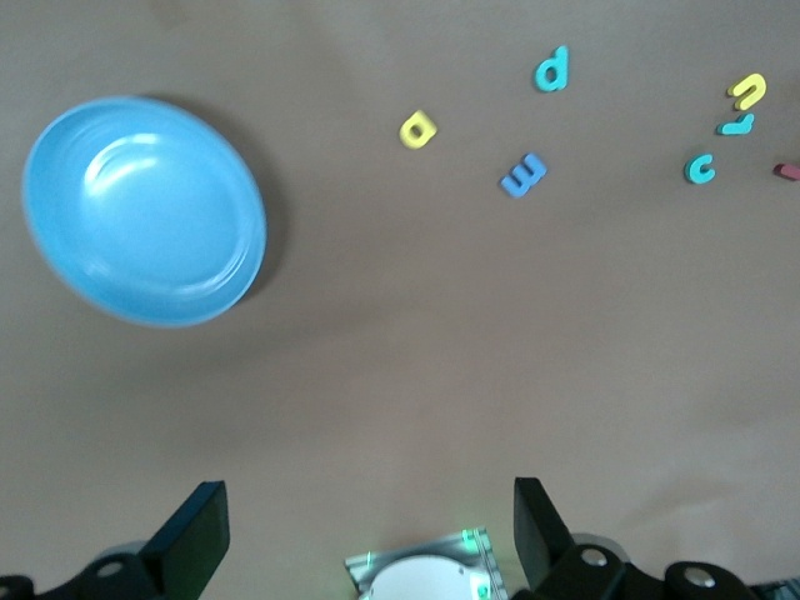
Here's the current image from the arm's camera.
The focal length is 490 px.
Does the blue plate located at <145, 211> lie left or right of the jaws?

left

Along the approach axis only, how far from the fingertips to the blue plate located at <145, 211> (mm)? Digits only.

277

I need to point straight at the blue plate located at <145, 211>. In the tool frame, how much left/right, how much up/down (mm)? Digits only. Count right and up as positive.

[-221, 122]

